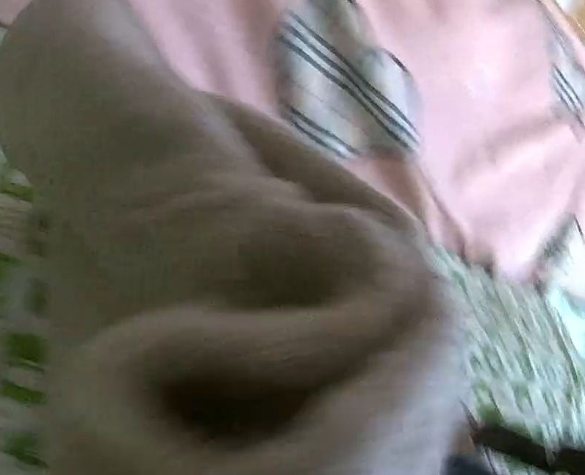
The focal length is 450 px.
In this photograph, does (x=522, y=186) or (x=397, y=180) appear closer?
(x=397, y=180)

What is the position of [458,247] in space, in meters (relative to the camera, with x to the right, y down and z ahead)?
(0.240, 0.009, 0.623)

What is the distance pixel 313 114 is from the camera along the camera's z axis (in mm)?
450

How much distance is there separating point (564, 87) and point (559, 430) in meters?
0.500

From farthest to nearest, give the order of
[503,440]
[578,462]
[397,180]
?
1. [397,180]
2. [503,440]
3. [578,462]

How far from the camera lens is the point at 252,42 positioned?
0.383 meters

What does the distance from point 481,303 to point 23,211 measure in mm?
537

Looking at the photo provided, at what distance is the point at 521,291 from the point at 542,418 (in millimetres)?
301

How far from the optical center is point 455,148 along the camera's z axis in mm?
547

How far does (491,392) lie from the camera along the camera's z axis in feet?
1.379

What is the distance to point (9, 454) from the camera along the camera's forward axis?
6.12 inches

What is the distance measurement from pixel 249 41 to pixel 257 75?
3.7 centimetres

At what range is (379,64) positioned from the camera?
427mm

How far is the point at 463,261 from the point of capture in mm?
637

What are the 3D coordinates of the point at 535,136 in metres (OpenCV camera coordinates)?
(0.370, -0.162, 0.610)

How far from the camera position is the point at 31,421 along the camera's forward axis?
173mm

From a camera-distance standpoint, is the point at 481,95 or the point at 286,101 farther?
the point at 481,95

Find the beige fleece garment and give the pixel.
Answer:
(188, 267)
